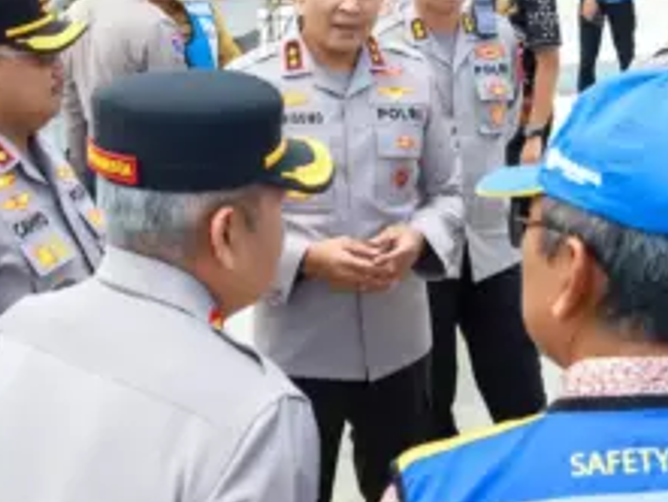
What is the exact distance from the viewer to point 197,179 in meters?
1.49

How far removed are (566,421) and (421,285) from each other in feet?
6.96

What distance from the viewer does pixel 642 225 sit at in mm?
1149

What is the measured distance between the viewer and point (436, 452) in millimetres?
1130

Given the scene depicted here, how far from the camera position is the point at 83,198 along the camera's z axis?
2.60 metres

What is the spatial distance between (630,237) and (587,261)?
50 mm

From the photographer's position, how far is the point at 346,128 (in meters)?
3.15

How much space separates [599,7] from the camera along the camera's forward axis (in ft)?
30.5

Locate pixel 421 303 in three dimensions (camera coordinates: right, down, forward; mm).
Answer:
(231, 136, 3219)

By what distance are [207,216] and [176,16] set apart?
13.0 ft

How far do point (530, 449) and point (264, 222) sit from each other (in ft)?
1.97

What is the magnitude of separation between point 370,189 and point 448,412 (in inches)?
50.4

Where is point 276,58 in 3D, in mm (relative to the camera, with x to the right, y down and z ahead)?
(-152, -510, 3235)

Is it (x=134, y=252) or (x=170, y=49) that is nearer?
(x=134, y=252)

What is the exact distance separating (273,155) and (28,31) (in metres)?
1.05

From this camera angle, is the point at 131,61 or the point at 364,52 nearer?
the point at 364,52

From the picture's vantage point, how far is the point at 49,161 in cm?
249

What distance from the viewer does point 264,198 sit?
1.58 metres

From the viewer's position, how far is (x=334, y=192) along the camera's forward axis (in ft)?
10.3

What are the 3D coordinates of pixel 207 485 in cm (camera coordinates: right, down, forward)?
(-14, 25, 135)

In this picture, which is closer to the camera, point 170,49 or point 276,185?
point 276,185

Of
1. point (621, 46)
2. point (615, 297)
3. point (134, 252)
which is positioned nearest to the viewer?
point (615, 297)

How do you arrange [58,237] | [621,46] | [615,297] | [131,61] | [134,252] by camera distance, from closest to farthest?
[615,297]
[134,252]
[58,237]
[131,61]
[621,46]
